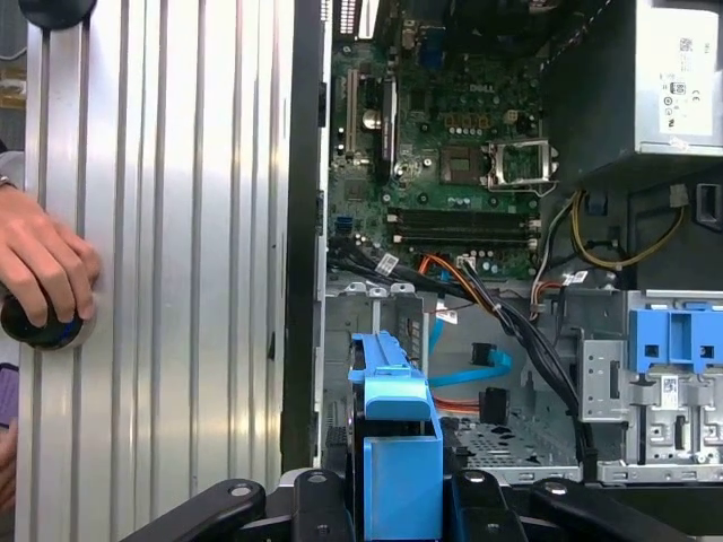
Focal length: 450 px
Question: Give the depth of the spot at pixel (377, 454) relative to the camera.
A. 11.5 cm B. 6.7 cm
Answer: A

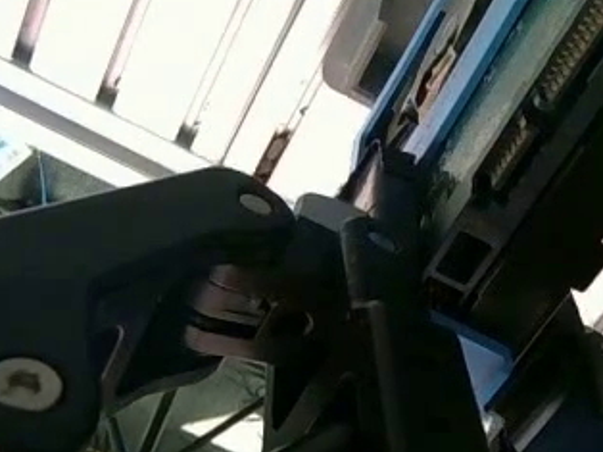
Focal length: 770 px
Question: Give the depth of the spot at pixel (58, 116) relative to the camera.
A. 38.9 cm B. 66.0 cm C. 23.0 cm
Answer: A

